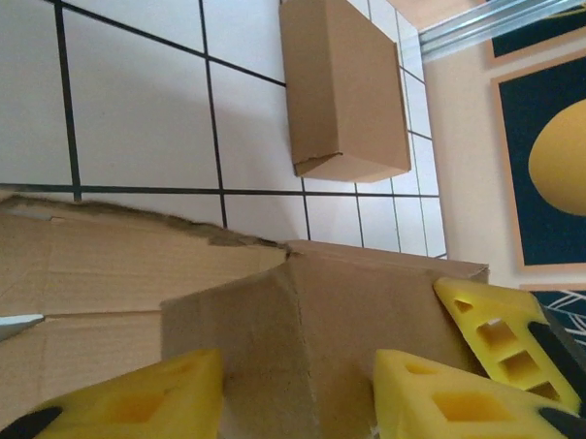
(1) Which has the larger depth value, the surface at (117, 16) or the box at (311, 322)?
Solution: the surface at (117, 16)
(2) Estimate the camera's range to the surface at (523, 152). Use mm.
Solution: 625 mm
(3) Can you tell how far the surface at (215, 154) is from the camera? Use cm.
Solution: 27.7 cm
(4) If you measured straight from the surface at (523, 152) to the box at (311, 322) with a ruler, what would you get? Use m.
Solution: 0.666 m
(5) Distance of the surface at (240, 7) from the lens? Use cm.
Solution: 31.7 cm
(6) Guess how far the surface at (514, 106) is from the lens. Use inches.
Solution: 24.8 in
